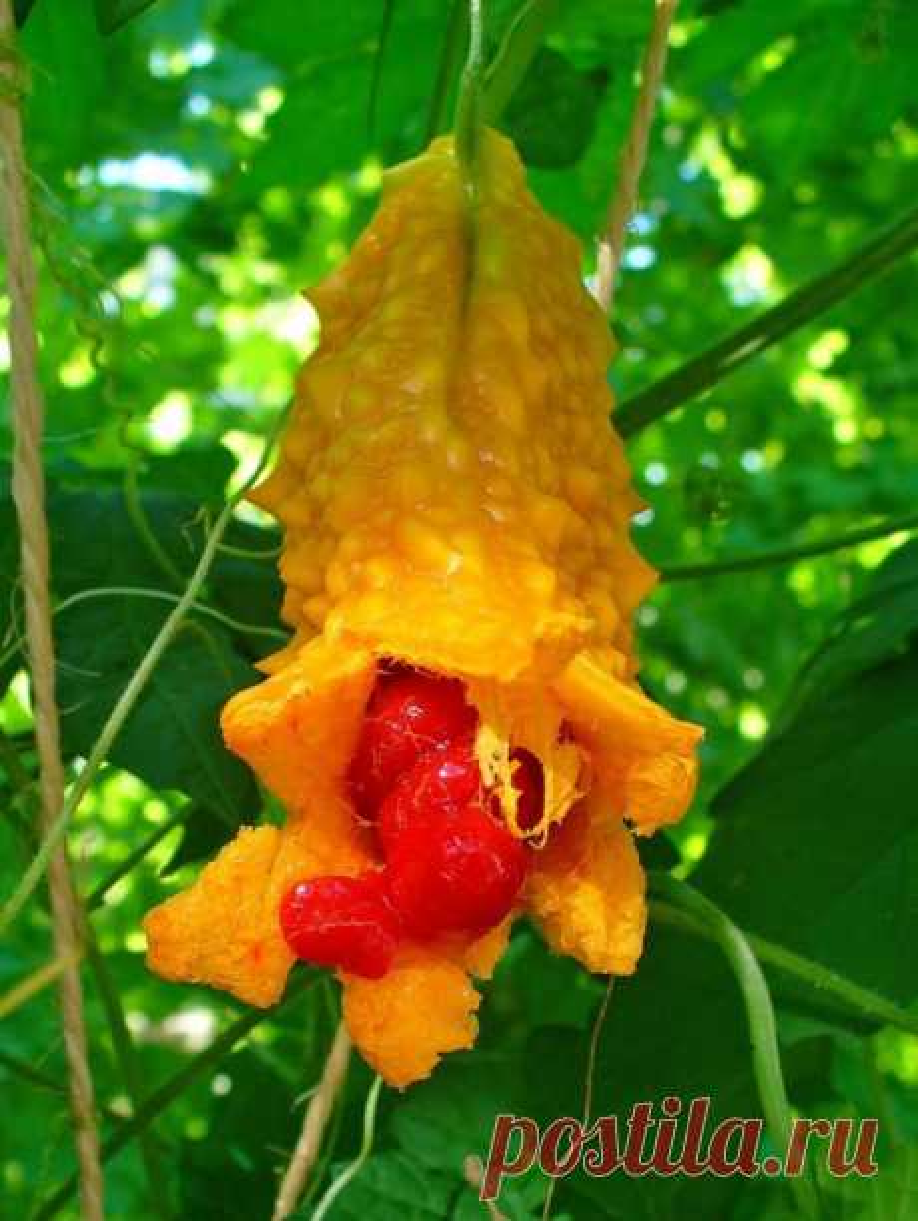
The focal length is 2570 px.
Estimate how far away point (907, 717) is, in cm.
42.2
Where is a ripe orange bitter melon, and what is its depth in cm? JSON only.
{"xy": [450, 579], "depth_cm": 28.9}
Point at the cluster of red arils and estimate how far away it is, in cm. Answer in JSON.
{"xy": [418, 832], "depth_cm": 28.8}
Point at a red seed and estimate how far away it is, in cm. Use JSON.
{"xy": [404, 733], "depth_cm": 29.2}
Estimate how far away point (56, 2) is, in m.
0.402
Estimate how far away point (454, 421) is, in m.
0.300
